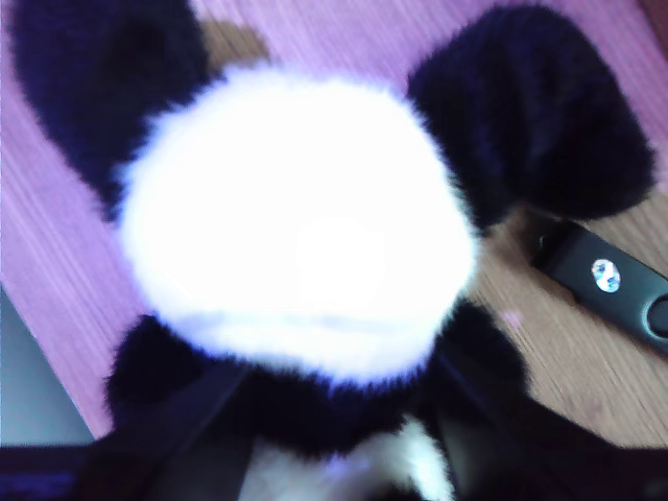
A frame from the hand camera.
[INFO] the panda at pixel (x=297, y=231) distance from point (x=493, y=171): 5cm
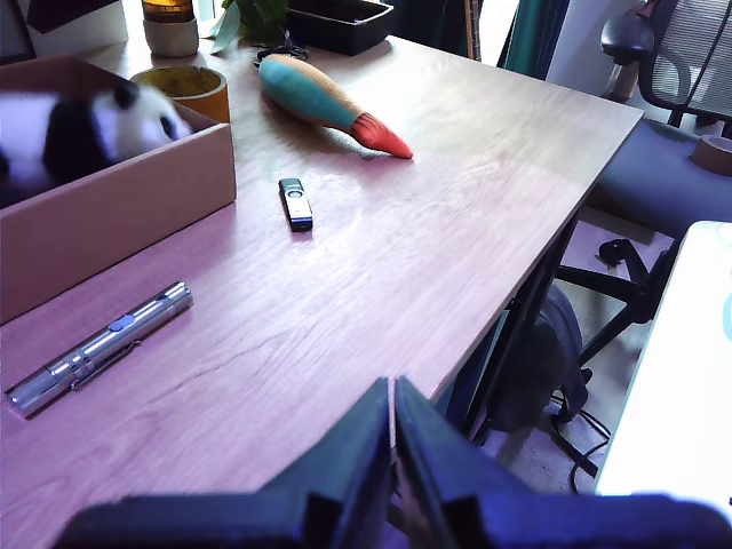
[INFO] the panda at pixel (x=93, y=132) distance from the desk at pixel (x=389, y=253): 23cm
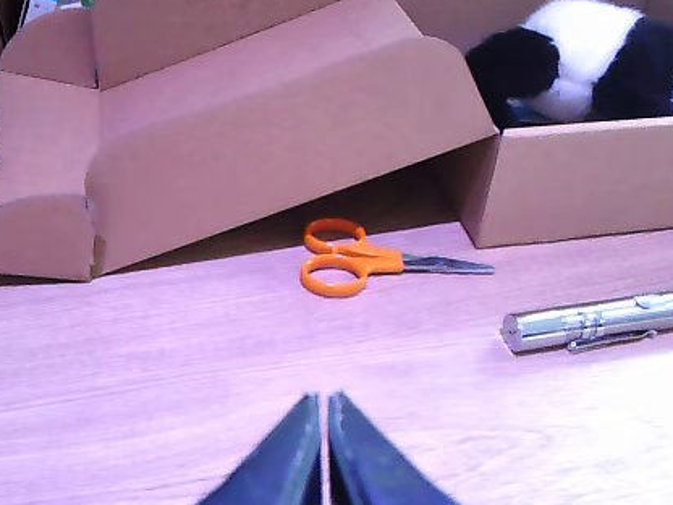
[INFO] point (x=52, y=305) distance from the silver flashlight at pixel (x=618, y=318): 25cm
